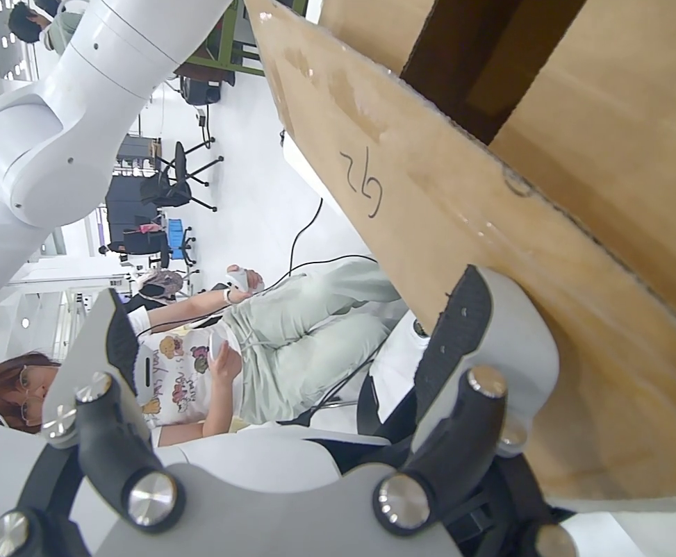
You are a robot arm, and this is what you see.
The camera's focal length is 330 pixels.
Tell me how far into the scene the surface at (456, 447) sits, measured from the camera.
0.070 m.

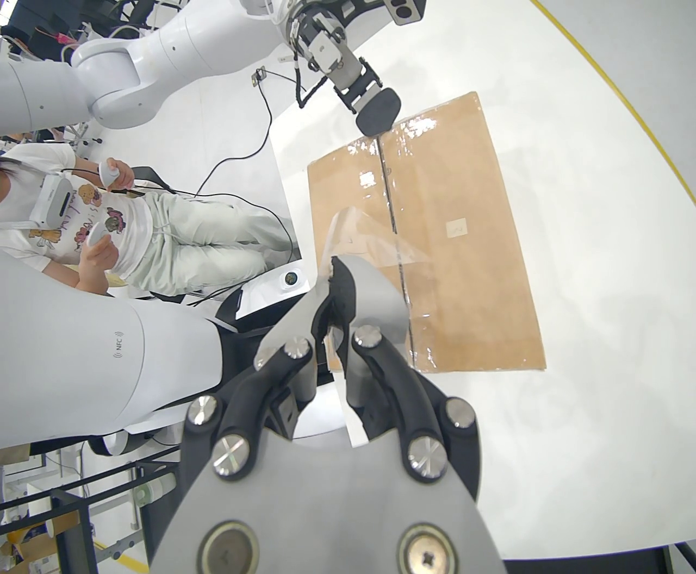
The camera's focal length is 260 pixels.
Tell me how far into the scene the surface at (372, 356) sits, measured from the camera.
0.077 m.

